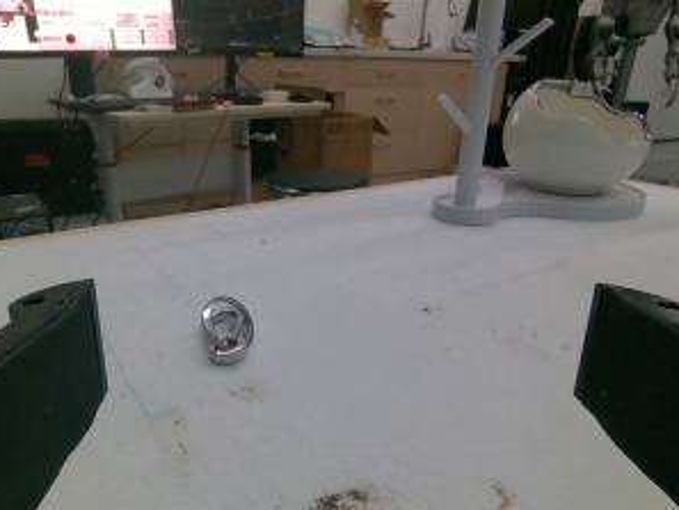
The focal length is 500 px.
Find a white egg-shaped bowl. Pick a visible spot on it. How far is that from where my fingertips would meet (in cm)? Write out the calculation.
Where the fingertips would meet: pixel (332, 307), depth ≈ 11.4 cm
White egg-shaped bowl: pixel (574, 142), depth ≈ 46.3 cm
Forward = object depth - fingertip depth = 46.3 - 11.4 = 34.9 cm
Right of the fingertips ≈ 25.7 cm
Down from the fingertips ≈ -13.1 cm
Straight-line distance = √(forward² + right² + down²) = √(34.9² + 25.7² + (-13.1)²) = 45.3 cm
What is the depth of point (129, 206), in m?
2.005
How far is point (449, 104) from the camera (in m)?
0.433
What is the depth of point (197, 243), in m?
0.394
